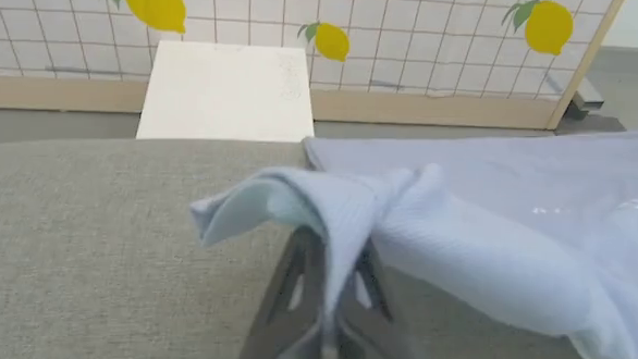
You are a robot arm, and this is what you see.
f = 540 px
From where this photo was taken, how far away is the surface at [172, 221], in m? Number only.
0.282
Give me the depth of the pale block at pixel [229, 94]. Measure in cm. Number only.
71.1
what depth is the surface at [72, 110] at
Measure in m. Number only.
0.852
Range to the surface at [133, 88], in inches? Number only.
32.6
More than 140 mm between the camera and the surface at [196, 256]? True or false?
True.
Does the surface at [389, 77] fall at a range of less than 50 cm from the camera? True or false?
False.
